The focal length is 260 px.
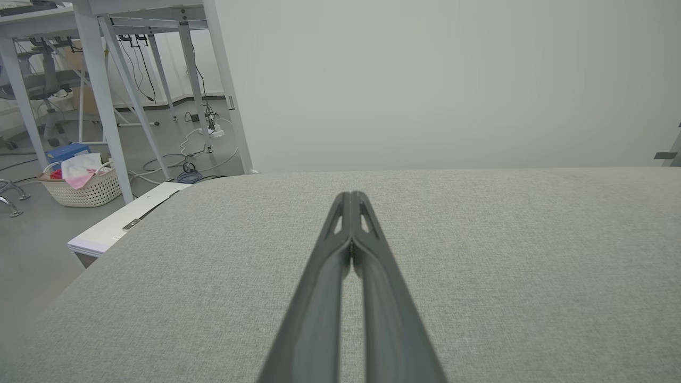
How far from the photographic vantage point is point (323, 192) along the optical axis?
40.9 cm

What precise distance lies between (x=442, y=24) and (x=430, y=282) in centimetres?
54.5

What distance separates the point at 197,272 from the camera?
11.22 inches

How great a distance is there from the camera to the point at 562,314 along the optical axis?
0.213m

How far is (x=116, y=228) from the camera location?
0.692m

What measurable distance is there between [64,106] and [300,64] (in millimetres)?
2664

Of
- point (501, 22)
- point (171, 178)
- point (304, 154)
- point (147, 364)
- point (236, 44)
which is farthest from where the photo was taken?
point (171, 178)

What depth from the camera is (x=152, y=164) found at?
59.19 inches

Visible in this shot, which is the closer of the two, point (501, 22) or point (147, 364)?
point (147, 364)

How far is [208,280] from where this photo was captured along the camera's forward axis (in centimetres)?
27.3

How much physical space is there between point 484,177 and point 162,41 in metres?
3.035

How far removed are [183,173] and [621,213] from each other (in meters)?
1.590

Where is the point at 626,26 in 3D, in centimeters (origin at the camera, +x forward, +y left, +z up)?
(51.7, -61.5, 33.6)

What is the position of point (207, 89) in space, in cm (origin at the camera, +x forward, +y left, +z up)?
(259.1, 135.1, 93.6)

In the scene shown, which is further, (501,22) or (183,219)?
(501,22)

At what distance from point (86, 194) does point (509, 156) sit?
160.8 centimetres

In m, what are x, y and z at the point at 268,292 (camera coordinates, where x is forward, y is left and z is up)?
(0.253, 0.071, -0.109)

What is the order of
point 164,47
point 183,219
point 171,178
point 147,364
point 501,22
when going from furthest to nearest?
point 164,47 > point 171,178 > point 501,22 > point 183,219 > point 147,364

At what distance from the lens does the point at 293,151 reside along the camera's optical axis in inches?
28.95

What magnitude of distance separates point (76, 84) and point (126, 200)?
175.7cm

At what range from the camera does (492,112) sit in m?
0.634

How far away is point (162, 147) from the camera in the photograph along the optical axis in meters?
1.767
